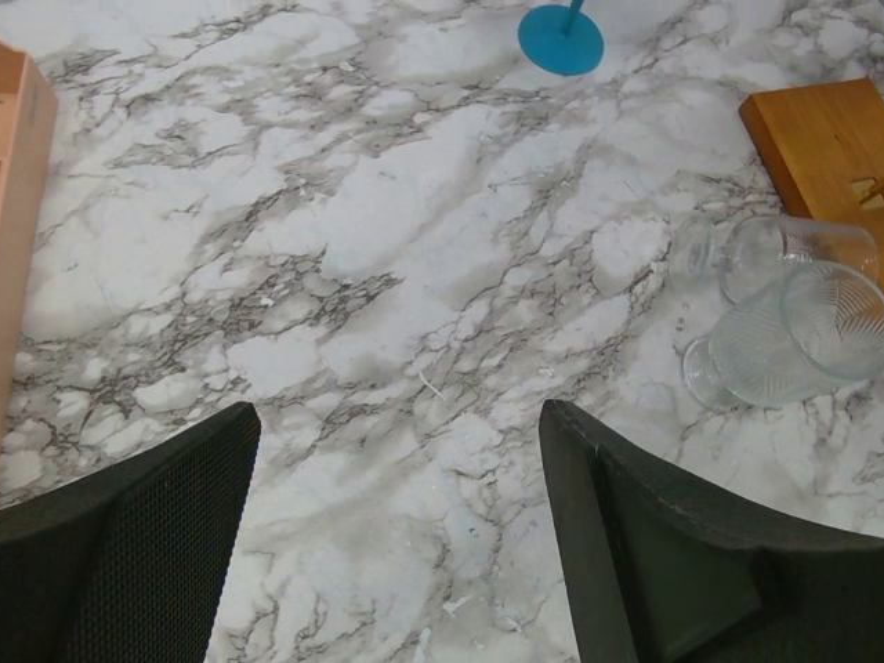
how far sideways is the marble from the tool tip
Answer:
left by 37 mm
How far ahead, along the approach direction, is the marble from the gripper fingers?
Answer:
around 262 mm
